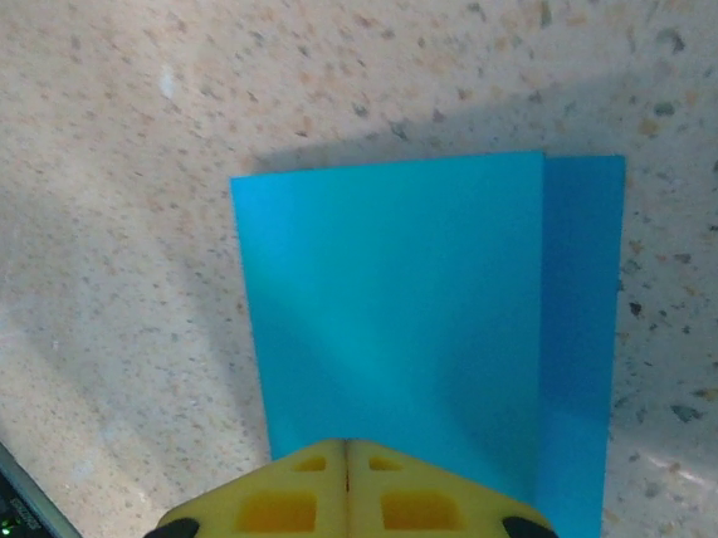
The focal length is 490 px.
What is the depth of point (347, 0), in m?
0.115
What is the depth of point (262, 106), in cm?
14.0
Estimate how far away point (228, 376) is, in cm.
17.9
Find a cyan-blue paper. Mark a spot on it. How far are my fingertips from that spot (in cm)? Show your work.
Where the fingertips would meet: pixel (348, 464), depth ≈ 9.3 cm
Cyan-blue paper: pixel (433, 296), depth ≈ 9.8 cm
Ahead = object depth - fingertip depth = 9.8 - 9.3 = 0.5 cm
Right of the fingertips ≈ 1.7 cm
Down from the fingertips ≈ -3.2 cm
Distance = √(ahead² + right² + down²) = √(0.5² + 1.7² + (-3.2)²) = 3.7 cm
